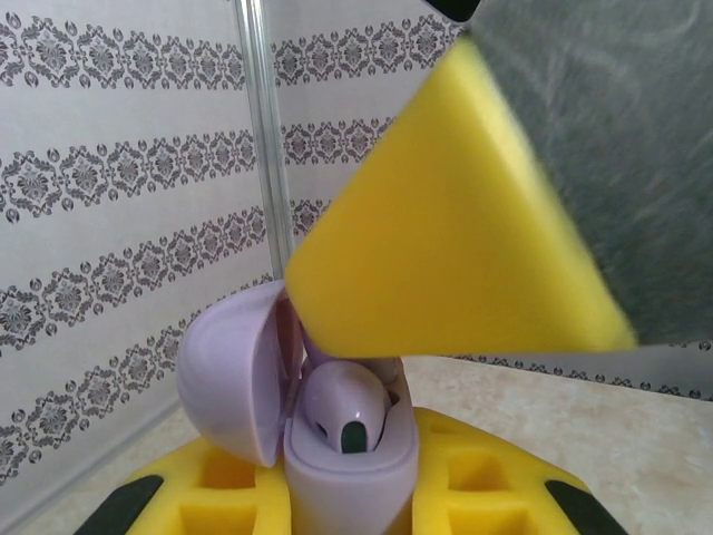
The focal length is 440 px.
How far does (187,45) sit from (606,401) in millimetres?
767

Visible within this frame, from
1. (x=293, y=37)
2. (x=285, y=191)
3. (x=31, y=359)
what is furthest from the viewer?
(x=285, y=191)

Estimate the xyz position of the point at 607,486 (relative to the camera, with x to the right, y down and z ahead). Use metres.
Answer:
(0.266, 0.222, 0.446)

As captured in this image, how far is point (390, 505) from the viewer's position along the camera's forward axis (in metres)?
0.060

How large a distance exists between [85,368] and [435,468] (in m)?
0.592

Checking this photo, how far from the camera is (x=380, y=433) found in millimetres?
65

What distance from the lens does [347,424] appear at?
62mm

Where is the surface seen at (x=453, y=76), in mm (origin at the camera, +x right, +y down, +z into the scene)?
(10, -19, 43)

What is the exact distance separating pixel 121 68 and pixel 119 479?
50.5 centimetres

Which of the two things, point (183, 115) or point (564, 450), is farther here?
point (183, 115)

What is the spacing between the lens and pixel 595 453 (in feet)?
1.607

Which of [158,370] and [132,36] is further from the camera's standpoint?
[158,370]

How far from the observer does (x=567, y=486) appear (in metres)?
0.062

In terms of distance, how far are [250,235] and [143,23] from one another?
1.173ft

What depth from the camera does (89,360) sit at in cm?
54.5

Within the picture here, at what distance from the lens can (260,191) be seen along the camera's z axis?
2.669 ft

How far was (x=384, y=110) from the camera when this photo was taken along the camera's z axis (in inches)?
27.18

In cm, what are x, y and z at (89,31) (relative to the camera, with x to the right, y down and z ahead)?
(-30.8, -28.4, 51.4)

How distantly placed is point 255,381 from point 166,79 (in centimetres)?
66.5

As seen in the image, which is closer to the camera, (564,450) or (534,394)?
(564,450)

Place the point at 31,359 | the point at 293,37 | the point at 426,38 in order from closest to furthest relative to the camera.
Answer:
the point at 31,359 → the point at 426,38 → the point at 293,37

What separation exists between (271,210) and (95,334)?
383 mm

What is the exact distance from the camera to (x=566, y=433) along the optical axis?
1.713 feet
